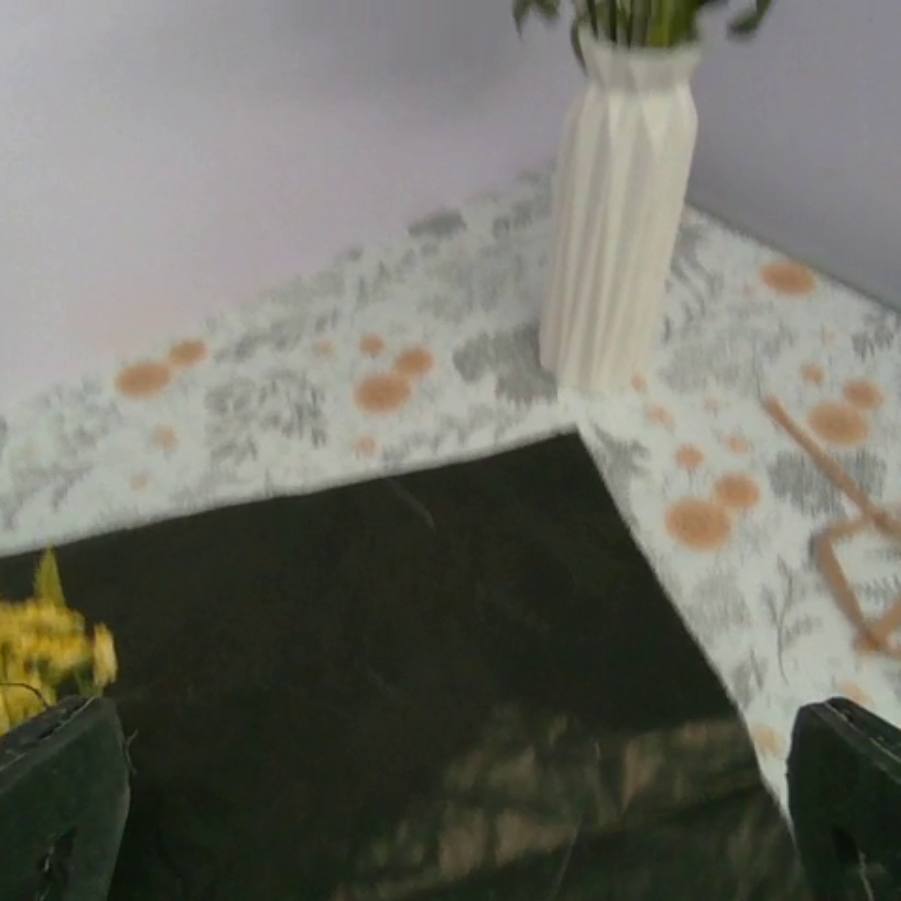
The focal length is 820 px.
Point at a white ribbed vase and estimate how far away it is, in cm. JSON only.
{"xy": [626, 154], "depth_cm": 46.0}
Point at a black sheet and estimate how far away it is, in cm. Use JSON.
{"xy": [432, 721], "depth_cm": 42.4}
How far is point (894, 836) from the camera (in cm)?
7.4
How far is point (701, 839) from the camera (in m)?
0.38
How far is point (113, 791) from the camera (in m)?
0.09
